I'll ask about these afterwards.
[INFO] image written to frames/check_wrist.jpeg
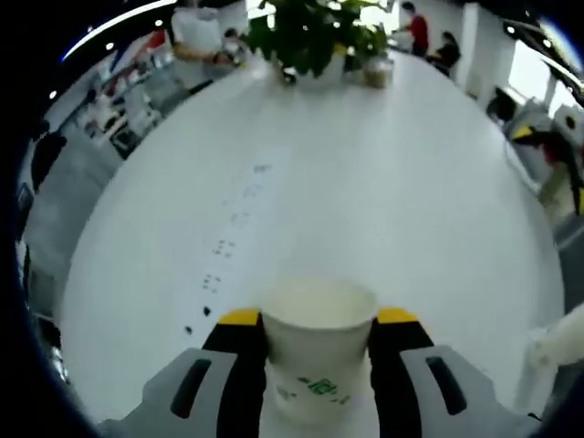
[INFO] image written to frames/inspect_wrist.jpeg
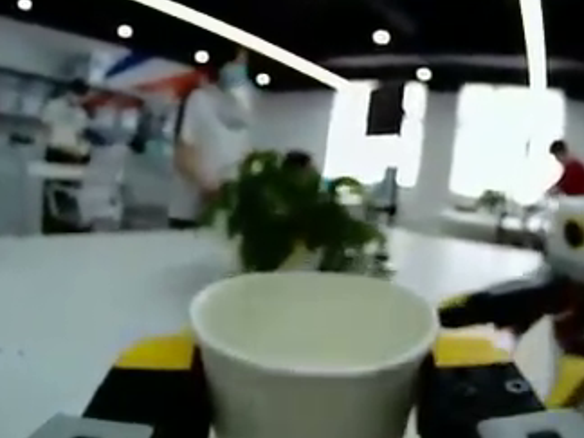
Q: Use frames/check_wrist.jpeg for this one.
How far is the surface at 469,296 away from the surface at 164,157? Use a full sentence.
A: The estimated distance from the surface at 164,157 to the surface at 469,296 is 23.7 inches.
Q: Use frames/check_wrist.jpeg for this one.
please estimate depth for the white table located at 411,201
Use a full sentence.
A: From the lens, the white table located at 411,201 is about 8.7 inches away.
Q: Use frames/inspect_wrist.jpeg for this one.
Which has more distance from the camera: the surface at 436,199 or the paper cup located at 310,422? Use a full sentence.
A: Of the paper cup located at 310,422 and the surface at 436,199, the one farther from the camera is the surface at 436,199.
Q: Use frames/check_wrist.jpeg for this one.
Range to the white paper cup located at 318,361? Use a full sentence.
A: The picture puts the white paper cup located at 318,361 at a depth of 2.9 inches.
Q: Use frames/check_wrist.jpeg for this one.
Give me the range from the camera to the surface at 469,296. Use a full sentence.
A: From where the picture was taken, the surface at 469,296 is about 5.9 inches away.
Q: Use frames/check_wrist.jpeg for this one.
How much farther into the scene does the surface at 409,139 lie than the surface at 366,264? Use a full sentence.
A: Taking the surface at 366,264 as the reference, the surface at 409,139 is farther away by 4.2 inches.
